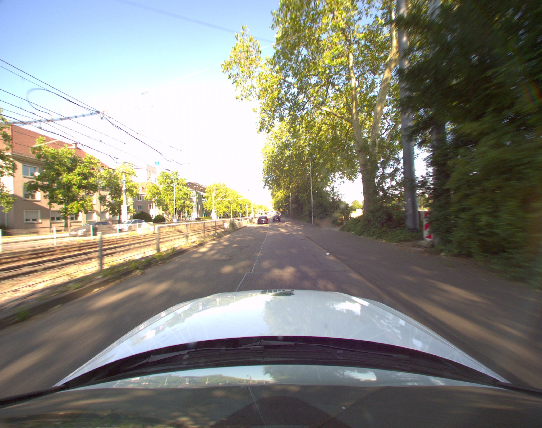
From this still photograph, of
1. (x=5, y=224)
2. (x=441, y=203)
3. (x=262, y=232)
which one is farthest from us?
(x=5, y=224)

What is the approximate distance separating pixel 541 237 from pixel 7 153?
43.6 metres

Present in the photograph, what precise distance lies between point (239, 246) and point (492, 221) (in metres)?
8.67

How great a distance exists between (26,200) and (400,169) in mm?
50066

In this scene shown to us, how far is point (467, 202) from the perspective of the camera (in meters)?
4.43

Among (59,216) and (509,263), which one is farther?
(59,216)

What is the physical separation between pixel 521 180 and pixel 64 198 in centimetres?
4405

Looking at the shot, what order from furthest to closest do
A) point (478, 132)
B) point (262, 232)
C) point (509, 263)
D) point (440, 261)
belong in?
point (262, 232)
point (440, 261)
point (509, 263)
point (478, 132)

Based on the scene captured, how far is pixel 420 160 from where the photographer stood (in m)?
5.31

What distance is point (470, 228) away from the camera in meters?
5.06

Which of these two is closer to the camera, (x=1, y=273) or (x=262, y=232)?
(x=1, y=273)

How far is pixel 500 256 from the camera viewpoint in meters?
4.17

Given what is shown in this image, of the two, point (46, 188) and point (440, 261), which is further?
point (46, 188)

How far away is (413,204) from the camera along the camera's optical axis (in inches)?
351

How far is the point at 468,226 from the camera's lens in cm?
497

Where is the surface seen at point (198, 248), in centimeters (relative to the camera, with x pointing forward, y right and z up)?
(962, -364, -169)

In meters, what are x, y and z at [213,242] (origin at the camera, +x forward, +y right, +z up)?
(11.64, -3.51, -1.71)

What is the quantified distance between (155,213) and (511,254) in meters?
73.8

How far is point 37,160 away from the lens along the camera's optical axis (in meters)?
32.9

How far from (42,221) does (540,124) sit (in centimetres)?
5309

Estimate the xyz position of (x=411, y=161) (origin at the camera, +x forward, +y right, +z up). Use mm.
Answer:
(9025, 6100, 2269)

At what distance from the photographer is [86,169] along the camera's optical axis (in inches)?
1312

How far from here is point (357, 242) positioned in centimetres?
947
